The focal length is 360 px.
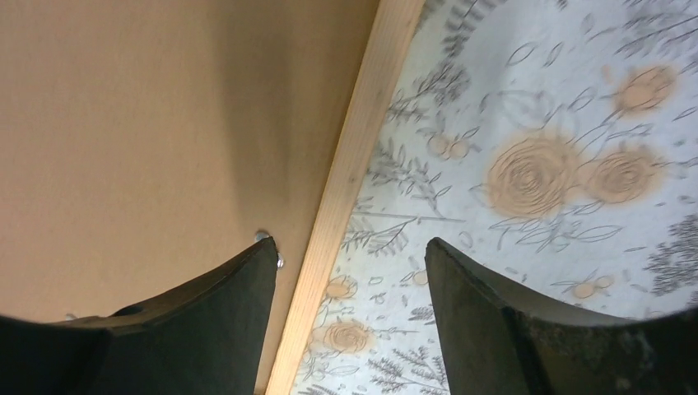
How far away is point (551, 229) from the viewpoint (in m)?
0.18

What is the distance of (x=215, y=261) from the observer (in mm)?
198

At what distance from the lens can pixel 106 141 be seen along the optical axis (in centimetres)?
17.1

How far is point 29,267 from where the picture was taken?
0.21 m

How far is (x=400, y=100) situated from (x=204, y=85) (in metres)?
0.09

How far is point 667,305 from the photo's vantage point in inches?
7.65

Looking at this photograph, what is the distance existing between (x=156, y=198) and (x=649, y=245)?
0.832 feet

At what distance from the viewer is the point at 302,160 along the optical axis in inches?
6.69

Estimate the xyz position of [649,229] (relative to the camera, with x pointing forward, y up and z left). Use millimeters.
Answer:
(175, -14, -148)

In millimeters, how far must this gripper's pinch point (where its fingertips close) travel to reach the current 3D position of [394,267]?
56

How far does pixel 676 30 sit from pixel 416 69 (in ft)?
0.33

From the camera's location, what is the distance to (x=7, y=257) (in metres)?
0.20

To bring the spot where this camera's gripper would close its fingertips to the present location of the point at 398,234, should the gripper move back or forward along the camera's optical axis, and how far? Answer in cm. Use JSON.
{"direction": "forward", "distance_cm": 3.8}

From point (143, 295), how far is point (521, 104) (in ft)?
0.75

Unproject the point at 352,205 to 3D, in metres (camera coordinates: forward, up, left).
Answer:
(0.176, -0.002, 0.000)

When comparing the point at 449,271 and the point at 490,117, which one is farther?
the point at 490,117

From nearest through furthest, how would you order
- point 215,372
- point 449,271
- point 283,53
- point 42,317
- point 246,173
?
point 215,372
point 449,271
point 283,53
point 246,173
point 42,317

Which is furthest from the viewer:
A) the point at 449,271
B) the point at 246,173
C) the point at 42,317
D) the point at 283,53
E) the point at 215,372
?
the point at 42,317

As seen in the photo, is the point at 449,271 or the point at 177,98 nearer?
the point at 449,271

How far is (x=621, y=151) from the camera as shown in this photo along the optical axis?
0.523 ft

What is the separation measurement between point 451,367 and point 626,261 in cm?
13.6

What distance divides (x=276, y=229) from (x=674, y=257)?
0.21 meters

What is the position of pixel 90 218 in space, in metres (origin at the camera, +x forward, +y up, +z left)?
(0.190, -0.009, 0.141)

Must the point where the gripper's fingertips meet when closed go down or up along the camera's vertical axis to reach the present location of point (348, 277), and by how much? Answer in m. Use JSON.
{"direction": "down", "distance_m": 0.025}

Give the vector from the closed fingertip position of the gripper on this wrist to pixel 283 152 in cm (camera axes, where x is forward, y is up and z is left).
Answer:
(1.9, 4.1, 3.2)

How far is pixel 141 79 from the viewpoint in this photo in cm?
15.7
